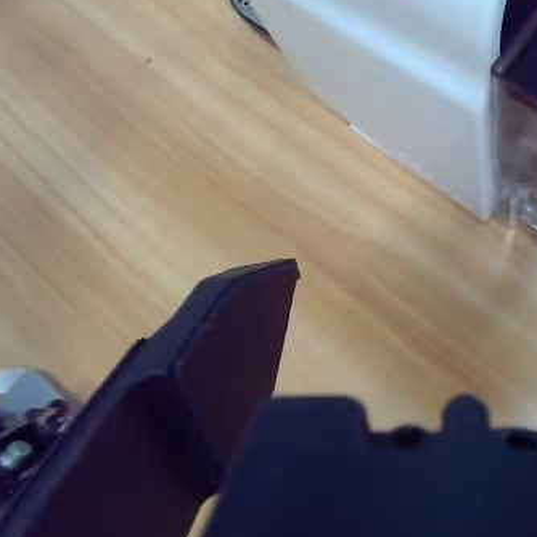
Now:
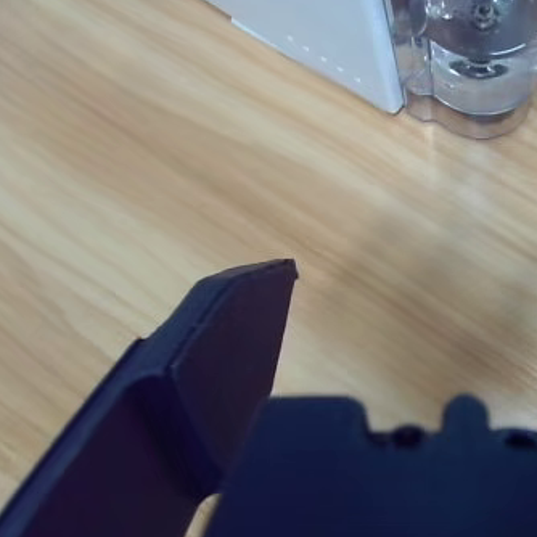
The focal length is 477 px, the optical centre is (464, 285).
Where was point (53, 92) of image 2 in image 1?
[202, 180]
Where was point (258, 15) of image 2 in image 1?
[376, 132]
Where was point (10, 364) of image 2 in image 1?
hidden
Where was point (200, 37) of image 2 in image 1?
[323, 138]
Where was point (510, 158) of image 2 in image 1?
out of view
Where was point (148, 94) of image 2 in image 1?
[280, 187]
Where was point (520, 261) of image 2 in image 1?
out of view
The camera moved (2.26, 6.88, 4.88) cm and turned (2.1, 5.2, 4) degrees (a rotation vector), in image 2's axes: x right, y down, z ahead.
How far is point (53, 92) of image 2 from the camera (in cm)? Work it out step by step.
Match in image 1: (202, 180)
Lens distortion: too large to triangulate
Depth by eye ≈ 29.0 cm
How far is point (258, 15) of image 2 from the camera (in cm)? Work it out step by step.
Match in image 1: (376, 132)
Lens distortion: small
Without the rotation = (376, 132) rotated by (-2.1, -5.2, -4) degrees = (322, 156)
Shift in y = 156 − 15 = 141 px
Pixels from centre = 156 − 285 = -129 px
Depth = (focal length × move down − pixels from centre × move ahead) / shift = (477 × 6.88 − (-129) × 4.88) / 141 = (3281.76 − (-629.52)) / 141 = 3911.28 / 141 = 27.7 cm
